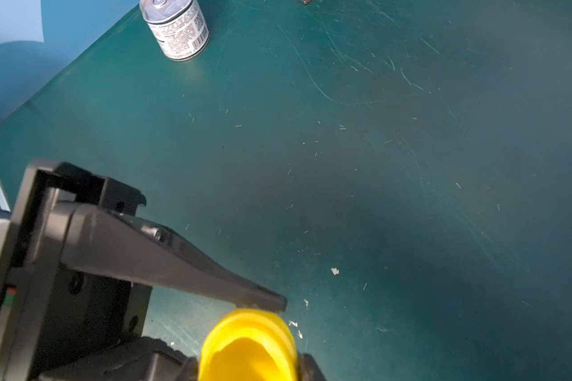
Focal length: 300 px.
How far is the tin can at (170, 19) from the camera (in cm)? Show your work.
Actual span ≈ 7.0 cm
Endpoints: (149, 27), (200, 9)
Span in the image = √((200 − 149)² + (27 − 9)²) = 54 px
Distance = focal length × actual span / span in the image = 300 × 7.0 / 54 = 38.9 cm
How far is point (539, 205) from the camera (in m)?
0.267
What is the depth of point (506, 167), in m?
0.283
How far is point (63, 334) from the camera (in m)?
0.115
